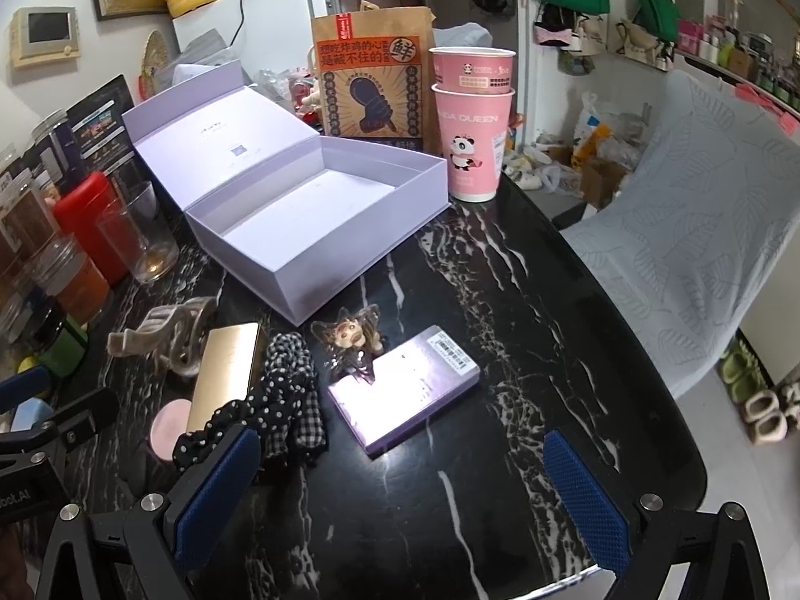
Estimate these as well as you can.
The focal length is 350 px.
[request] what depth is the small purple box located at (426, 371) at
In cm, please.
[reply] 22.2
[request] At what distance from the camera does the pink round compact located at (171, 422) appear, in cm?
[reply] 20.2
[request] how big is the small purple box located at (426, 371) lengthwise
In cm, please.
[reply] 8.9
